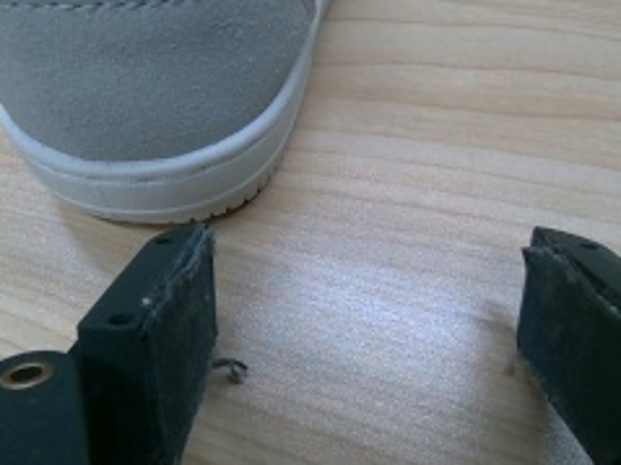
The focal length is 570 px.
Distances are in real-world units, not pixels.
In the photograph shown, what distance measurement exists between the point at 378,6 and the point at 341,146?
1.96 inches

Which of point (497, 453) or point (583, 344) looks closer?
point (583, 344)

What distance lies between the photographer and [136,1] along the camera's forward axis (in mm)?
79

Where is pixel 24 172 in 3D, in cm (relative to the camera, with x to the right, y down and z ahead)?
(-6.4, -1.3, 12.8)

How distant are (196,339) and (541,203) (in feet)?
0.27

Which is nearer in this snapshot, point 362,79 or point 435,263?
point 435,263

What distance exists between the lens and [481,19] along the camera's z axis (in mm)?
152

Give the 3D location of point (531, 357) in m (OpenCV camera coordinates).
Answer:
(0.037, 0.021, 0.092)

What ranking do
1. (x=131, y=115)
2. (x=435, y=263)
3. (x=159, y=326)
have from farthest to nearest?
1. (x=435, y=263)
2. (x=131, y=115)
3. (x=159, y=326)

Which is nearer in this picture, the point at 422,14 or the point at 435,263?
the point at 435,263

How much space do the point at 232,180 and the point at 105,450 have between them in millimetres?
55

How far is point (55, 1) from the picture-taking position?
3.05 inches

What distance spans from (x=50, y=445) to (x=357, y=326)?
0.214 feet

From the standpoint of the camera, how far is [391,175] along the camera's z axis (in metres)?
0.13

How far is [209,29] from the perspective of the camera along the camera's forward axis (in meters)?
0.09

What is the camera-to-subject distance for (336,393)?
4.01 inches

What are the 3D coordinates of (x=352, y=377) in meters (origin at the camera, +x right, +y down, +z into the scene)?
(0.008, 0.027, 0.103)

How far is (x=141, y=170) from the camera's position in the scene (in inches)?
3.93

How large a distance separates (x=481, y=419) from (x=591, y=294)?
37 mm

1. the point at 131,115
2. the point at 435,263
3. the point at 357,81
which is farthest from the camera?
the point at 357,81

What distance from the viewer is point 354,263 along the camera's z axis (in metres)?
0.12

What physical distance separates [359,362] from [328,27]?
0.09m

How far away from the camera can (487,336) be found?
107 millimetres
